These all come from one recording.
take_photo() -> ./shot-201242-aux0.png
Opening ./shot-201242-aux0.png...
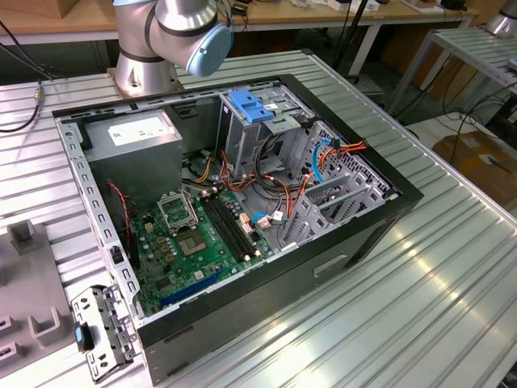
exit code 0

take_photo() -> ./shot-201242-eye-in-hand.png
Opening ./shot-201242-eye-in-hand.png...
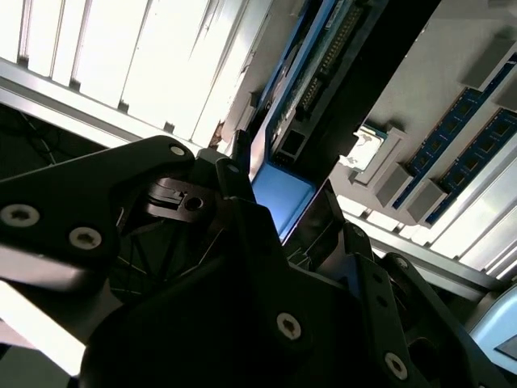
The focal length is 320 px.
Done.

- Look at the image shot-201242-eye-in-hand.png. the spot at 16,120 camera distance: 1107 mm
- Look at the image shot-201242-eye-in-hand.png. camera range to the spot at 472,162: 256 mm
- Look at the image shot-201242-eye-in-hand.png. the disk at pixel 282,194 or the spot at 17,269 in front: The spot at 17,269
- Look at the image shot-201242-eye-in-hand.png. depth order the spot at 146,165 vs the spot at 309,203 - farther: The spot at 309,203
